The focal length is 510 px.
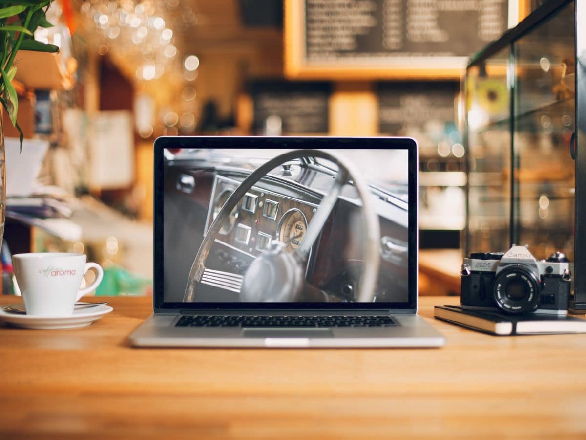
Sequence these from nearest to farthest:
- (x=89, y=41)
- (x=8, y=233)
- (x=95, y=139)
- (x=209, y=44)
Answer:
(x=8, y=233)
(x=89, y=41)
(x=95, y=139)
(x=209, y=44)

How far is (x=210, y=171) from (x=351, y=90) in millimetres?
2538

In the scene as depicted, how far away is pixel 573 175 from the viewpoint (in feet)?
3.22

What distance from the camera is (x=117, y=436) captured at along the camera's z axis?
417 mm

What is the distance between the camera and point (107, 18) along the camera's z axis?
196 centimetres

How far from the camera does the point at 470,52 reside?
2.50 metres

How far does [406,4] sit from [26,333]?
2387 millimetres

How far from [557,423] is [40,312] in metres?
0.64

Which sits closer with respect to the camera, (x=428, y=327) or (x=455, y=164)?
(x=428, y=327)

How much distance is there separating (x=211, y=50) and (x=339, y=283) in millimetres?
3475

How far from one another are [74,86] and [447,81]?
229 centimetres

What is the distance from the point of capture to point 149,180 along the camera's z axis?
3.54m

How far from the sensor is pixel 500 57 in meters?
1.37

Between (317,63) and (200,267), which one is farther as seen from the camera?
(317,63)

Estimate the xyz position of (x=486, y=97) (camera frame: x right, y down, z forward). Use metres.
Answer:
(0.59, -0.37, 1.56)

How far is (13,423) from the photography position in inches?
17.2

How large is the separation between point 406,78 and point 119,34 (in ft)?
6.21

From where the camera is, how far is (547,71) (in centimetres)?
127

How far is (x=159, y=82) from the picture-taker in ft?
11.1

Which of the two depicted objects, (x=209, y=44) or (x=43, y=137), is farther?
(x=209, y=44)

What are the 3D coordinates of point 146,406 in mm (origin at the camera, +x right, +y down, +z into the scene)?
(-134, 170, 466)

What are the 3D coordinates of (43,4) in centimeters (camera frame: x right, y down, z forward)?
(-35, -30, 71)

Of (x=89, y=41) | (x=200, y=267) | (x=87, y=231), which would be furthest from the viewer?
(x=89, y=41)
